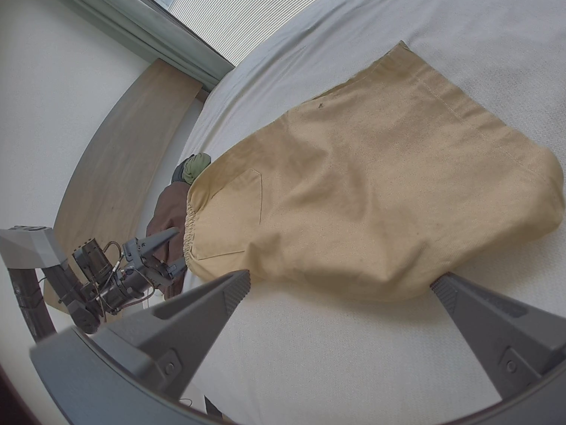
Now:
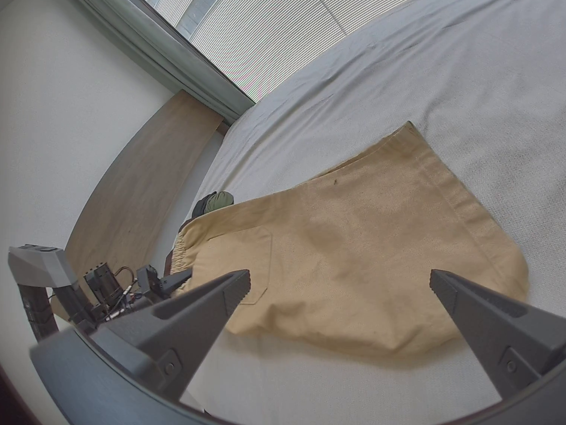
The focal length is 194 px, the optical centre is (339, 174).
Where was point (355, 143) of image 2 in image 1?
[333, 80]
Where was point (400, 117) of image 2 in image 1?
[381, 49]
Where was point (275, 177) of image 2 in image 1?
[251, 128]
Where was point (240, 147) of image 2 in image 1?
[219, 109]
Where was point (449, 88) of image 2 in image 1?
[434, 20]
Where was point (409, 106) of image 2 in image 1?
[391, 40]
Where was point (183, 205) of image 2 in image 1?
[165, 175]
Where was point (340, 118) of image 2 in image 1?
[318, 61]
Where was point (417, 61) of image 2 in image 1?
[401, 2]
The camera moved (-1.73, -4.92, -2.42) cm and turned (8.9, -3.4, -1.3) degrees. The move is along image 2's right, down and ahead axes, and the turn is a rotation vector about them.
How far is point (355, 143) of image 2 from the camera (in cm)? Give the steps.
In image 1: (333, 80)
Lens distortion: too large to triangulate
Estimated depth ~ 33.8 cm
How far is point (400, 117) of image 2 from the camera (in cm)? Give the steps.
In image 1: (381, 49)
Lens distortion: too large to triangulate
Estimated depth ~ 30.3 cm
